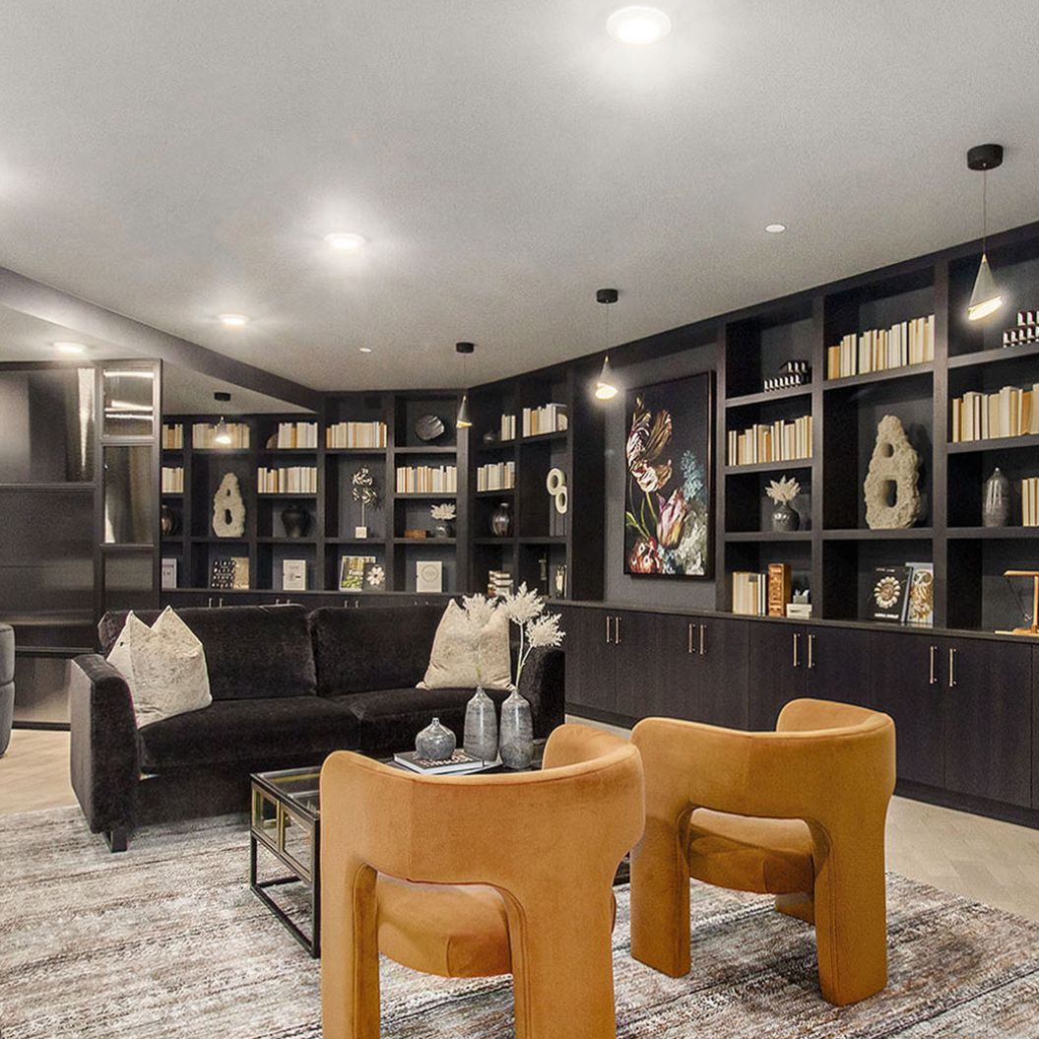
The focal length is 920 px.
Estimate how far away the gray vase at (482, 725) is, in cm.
345.3
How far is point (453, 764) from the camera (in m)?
3.406
